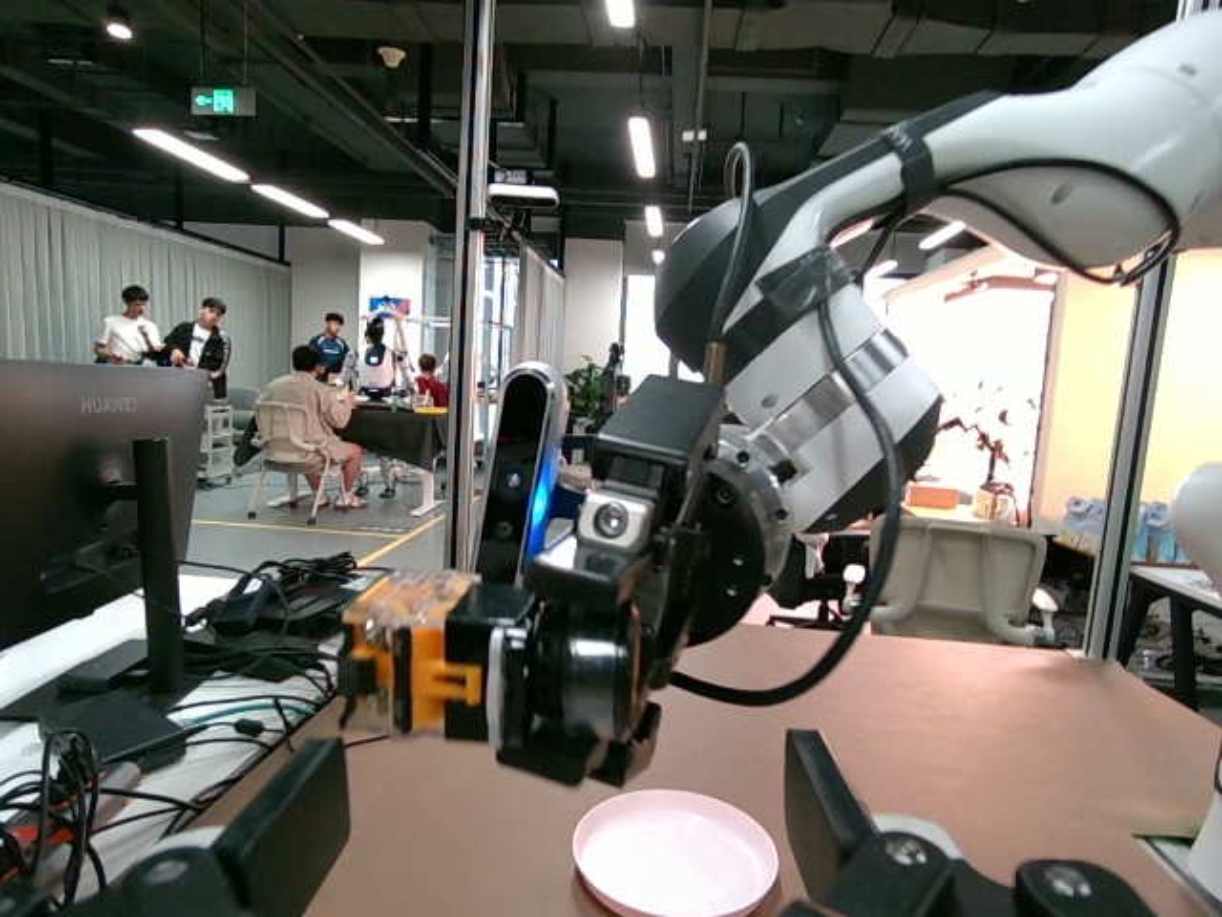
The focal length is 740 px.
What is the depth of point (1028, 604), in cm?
201.5
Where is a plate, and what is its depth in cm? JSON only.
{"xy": [655, 851], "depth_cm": 66.9}
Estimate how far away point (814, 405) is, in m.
0.362
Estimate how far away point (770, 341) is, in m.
0.375
